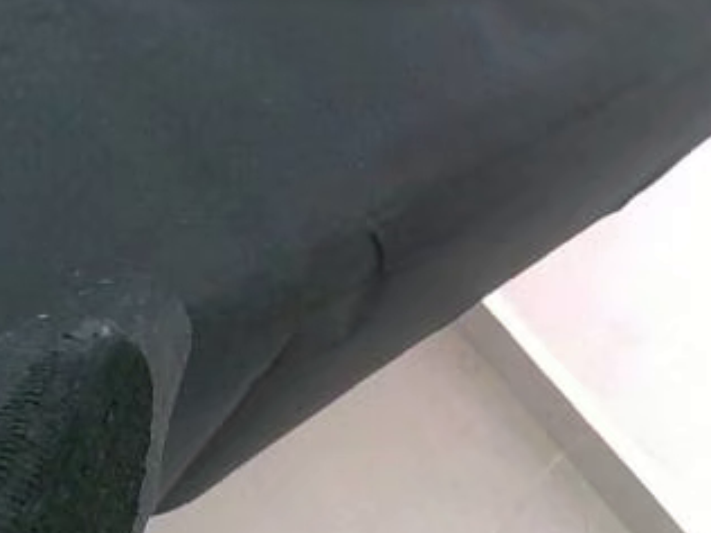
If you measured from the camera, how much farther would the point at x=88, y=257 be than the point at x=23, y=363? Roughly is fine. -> 3 inches.
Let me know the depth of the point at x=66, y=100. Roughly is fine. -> 7 inches.
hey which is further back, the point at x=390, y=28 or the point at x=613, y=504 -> The point at x=613, y=504.
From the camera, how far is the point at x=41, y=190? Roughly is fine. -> 6 inches.
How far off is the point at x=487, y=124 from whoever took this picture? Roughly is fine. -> 9 inches.
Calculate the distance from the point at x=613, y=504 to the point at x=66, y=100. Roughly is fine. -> 43 inches.
